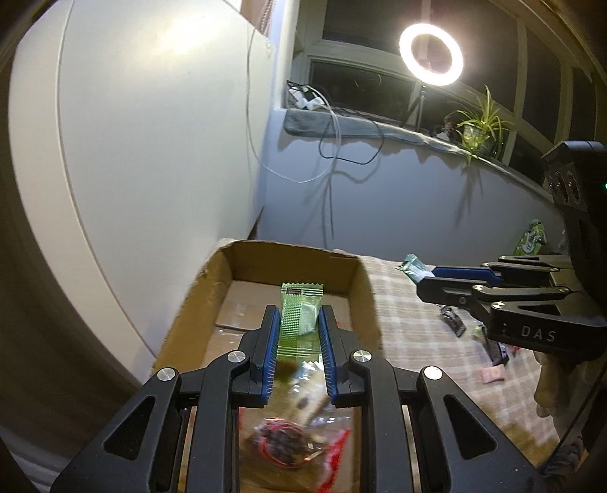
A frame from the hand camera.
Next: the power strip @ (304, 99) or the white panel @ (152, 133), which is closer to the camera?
white panel

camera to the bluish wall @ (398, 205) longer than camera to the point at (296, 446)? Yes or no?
yes

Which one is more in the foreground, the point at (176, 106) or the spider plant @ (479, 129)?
point at (176, 106)

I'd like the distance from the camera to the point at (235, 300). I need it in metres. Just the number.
0.268

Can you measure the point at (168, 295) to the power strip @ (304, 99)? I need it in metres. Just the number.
0.716

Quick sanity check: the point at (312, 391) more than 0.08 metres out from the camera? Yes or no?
yes

